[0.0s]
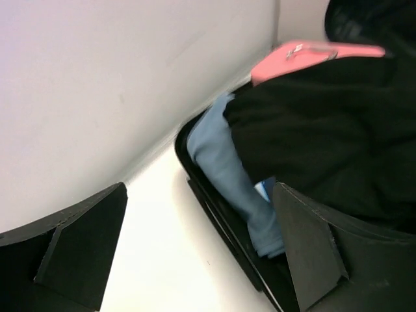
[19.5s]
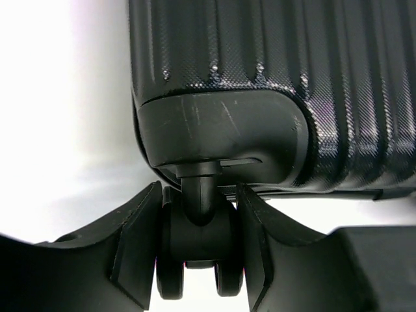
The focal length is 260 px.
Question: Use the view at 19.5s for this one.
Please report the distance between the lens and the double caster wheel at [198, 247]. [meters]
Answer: 0.110 m

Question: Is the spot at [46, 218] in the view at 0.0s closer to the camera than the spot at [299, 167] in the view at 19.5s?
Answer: yes

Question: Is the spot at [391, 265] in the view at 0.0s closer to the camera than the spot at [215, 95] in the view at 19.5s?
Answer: yes

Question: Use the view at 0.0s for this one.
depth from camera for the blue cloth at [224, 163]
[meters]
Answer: 0.396 m

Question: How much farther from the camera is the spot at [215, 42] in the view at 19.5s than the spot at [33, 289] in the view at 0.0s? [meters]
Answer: 0.025 m

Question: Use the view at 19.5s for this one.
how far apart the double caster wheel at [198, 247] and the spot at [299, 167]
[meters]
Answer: 0.057 m

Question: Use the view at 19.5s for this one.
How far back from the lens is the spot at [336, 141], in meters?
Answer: 0.108 m

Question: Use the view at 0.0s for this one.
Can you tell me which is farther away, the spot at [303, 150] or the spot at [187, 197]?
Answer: the spot at [187, 197]

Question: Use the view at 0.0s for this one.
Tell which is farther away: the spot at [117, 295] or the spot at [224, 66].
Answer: the spot at [224, 66]

